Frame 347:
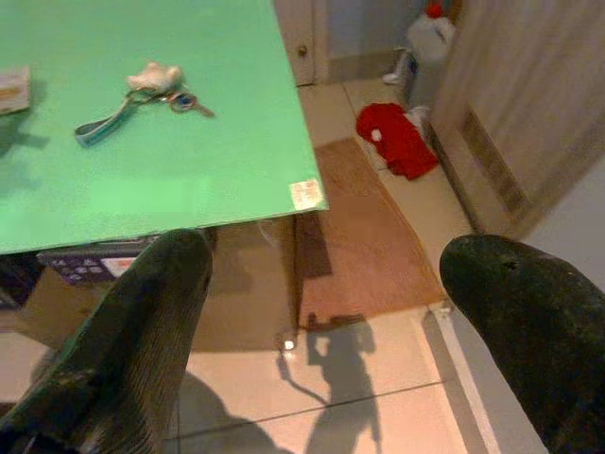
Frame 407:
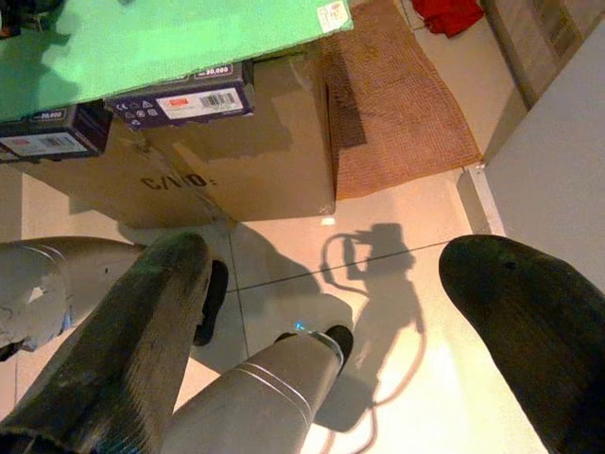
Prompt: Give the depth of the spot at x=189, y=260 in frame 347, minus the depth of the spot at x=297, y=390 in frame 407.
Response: -19.3 cm

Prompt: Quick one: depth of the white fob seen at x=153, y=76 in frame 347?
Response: approx. 38.5 cm

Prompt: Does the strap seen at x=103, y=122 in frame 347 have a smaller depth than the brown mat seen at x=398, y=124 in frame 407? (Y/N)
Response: Y

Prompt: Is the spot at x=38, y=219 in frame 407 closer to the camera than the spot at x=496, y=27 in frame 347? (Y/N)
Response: N

